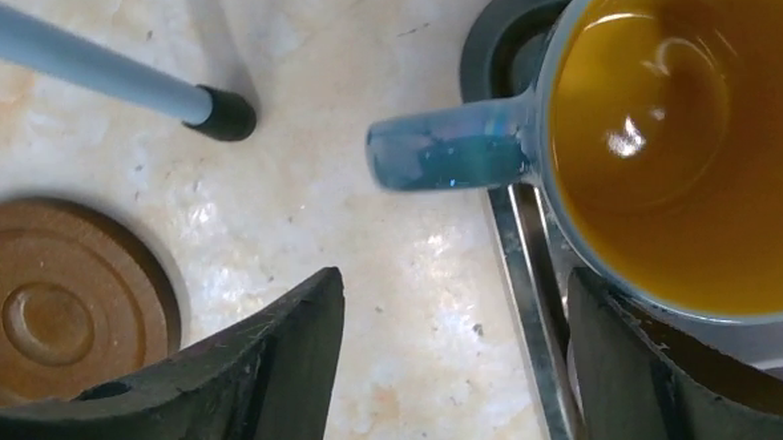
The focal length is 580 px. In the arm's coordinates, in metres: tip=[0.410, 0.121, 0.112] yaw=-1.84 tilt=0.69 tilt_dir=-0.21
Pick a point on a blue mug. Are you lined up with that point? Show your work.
Blue mug: pixel (410, 145)
Where the gripper would land if lowered vertically: (470, 206)
Gap right in the picture ≈ -0.011 m
Gap up in the picture ≈ 0.034 m
Picture right, in the arm's axes = (cos(yaw), sin(yaw)) = (cos(-1.84), sin(-1.84)) = (-0.266, -0.964)
Picture up, in the arm's axes = (-sin(yaw), cos(yaw)) = (0.964, -0.266)
Move = gap right × picture right + gap up × picture up = -0.011 × (-0.266, -0.964) + 0.034 × (0.964, -0.266) = (0.036, 0.002) m
Target = tip + move = (0.410, 0.121) + (0.036, 0.002) = (0.446, 0.123) m
Length of the move = √(0.036² + 0.002²) = 0.036 m
Lined up (within 0.02 m)? 0.036 ≥ 0.02, so no
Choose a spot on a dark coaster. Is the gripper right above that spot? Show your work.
Dark coaster: pixel (45, 302)
Where the gripper would land if lowered vertically: (470, 206)
Gap right in the picture ≈ -0.184 m
Gap up in the picture ≈ -0.044 m
Picture right, in the arm's axes = (cos(yaw), sin(yaw)) = (cos(-1.84), sin(-1.84)) = (-0.266, -0.964)
Picture up, in the arm's axes = (-sin(yaw), cos(yaw)) = (0.964, -0.266)
Move = gap right × picture right + gap up × picture up = -0.184 × (-0.266, -0.964) + (-0.044) × (0.964, -0.266) = (0.007, 0.189) m
Target = tip + move = (0.410, 0.121) + (0.007, 0.189) = (0.417, 0.310) m
Length of the move = √(0.007² + 0.189²) = 0.189 m
Lined up (within 0.02 m)? 0.189 ≥ 0.02, so no
